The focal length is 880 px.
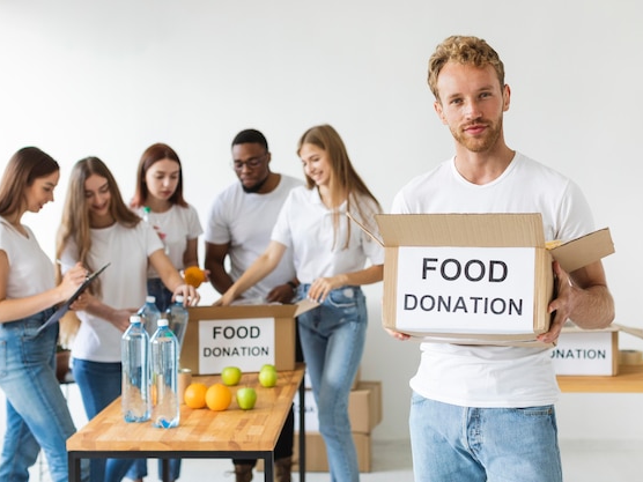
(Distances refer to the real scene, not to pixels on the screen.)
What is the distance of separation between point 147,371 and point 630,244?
318 centimetres

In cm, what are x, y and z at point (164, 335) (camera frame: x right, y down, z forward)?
(-42, 25, 235)

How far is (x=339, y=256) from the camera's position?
3419 millimetres

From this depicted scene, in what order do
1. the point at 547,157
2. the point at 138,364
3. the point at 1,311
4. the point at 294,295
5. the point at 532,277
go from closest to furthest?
the point at 532,277
the point at 138,364
the point at 1,311
the point at 294,295
the point at 547,157

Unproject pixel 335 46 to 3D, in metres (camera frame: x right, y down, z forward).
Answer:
(0.08, -1.07, 4.83)

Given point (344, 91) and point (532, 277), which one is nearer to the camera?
point (532, 277)

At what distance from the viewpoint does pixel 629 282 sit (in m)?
4.76

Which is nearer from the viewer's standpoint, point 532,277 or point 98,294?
point 532,277

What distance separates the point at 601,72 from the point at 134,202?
2.61 meters

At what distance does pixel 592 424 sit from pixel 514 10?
229cm

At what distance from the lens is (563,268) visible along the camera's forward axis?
162 centimetres

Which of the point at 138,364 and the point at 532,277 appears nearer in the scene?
the point at 532,277

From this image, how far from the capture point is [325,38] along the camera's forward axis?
4833mm

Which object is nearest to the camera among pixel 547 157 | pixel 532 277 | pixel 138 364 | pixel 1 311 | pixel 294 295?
pixel 532 277

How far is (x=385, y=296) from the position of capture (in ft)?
5.28

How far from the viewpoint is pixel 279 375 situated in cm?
298

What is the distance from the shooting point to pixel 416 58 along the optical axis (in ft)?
15.8

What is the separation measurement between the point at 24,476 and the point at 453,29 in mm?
3152

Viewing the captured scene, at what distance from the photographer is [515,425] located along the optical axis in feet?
5.33

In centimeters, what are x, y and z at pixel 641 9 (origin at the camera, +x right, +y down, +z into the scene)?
(171, -123, 469)

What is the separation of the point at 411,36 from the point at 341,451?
2409mm

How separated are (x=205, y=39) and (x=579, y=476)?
3028 millimetres

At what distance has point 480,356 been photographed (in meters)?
1.64
